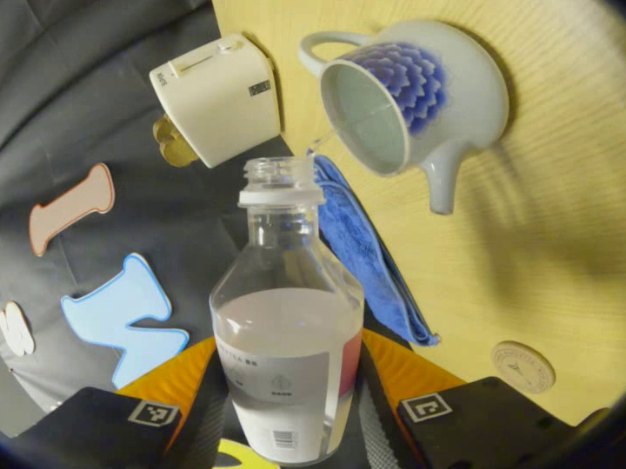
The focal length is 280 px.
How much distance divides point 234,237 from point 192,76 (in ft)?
0.995

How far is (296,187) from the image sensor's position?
0.287ft

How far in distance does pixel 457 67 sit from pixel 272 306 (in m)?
0.116

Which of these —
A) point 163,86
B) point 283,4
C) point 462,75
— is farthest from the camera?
point 163,86

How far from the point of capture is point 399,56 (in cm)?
7.8

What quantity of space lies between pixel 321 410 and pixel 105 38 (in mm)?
653

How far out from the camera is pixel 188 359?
9.6cm

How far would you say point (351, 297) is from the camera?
0.304 feet

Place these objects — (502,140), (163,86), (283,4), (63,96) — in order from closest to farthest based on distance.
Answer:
1. (502,140)
2. (283,4)
3. (163,86)
4. (63,96)

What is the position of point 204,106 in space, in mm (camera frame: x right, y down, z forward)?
(-131, -179, 290)

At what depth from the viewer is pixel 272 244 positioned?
0.090 m

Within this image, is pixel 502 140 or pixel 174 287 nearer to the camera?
pixel 502 140

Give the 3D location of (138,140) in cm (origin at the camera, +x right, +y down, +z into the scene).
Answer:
(-35.7, -21.8, 46.1)

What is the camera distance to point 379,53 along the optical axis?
0.080 metres

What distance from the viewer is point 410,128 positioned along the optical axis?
84 mm

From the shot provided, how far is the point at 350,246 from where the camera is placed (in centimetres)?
41.3

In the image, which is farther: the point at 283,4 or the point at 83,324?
the point at 83,324

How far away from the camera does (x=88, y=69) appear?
0.967 ft

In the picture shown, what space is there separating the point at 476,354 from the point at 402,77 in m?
0.372

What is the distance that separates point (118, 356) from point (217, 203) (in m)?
0.421

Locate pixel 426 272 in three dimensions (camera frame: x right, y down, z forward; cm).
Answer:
(13.4, 5.2, 30.7)

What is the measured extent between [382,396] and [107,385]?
2.164ft

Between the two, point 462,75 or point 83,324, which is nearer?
point 462,75
